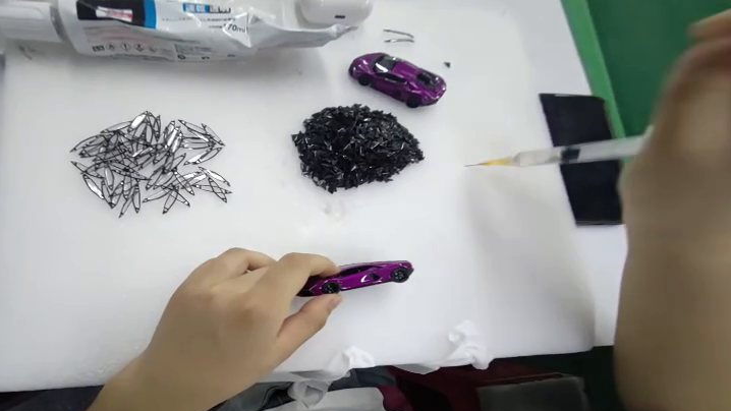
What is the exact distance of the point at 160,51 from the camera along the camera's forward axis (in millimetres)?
232

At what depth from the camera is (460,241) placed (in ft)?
0.872

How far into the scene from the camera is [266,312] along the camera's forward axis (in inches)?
5.05

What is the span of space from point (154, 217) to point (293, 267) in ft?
0.357

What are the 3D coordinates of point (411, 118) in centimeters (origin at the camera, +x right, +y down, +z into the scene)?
(2.8, -8.4, 30.6)

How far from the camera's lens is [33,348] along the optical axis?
11.5 cm

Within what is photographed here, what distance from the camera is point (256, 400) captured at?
0.242m

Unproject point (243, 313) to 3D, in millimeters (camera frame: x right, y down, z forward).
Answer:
(-50, 61, 123)

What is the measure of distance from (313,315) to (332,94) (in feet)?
0.741

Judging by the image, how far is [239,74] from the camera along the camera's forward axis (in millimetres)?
263

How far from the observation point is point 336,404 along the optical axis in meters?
0.268

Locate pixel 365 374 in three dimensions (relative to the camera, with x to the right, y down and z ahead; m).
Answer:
(0.008, 0.244, 0.327)

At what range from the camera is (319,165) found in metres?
0.244

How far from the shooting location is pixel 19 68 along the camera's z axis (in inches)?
7.53
